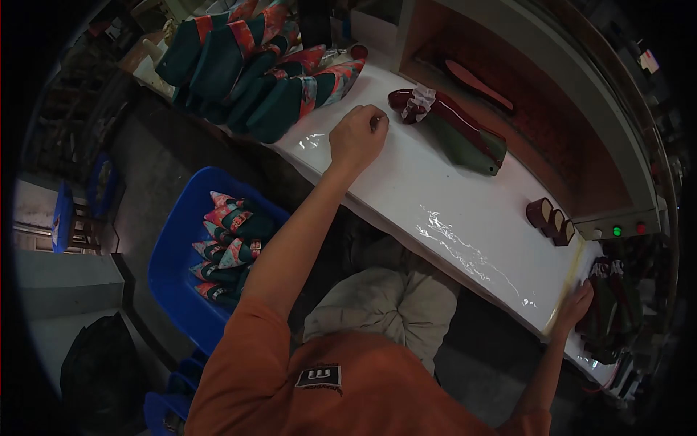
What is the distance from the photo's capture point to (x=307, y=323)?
508 mm

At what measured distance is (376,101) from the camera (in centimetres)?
38.7

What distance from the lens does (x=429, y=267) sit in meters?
0.456

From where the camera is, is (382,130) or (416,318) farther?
(416,318)

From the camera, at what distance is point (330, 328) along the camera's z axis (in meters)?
0.451

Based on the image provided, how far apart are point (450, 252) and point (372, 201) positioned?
0.165 metres

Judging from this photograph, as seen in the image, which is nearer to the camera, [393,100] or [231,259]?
[393,100]

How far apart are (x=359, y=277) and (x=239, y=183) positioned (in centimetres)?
53.5

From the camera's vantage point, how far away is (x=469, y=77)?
0.369m

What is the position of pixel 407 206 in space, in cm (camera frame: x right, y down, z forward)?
(8.6, -3.5, 37.4)

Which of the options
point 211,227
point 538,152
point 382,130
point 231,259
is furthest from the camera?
point 211,227

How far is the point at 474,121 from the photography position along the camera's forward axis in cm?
33.0

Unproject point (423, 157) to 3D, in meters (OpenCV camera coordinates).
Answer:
(0.121, -0.126, 0.382)

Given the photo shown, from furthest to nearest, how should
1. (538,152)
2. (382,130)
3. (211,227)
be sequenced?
1. (211,227)
2. (538,152)
3. (382,130)

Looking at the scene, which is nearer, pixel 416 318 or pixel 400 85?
pixel 400 85

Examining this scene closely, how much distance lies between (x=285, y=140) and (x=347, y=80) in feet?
0.540

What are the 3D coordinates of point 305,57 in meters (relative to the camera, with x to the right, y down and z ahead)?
(-0.104, -0.343, 0.350)

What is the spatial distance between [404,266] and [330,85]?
43.6cm

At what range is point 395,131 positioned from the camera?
382 mm

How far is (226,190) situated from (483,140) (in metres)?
0.808

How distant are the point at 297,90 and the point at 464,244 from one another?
392 millimetres

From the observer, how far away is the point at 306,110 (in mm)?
356

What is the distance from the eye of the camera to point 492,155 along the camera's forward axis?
34.3cm
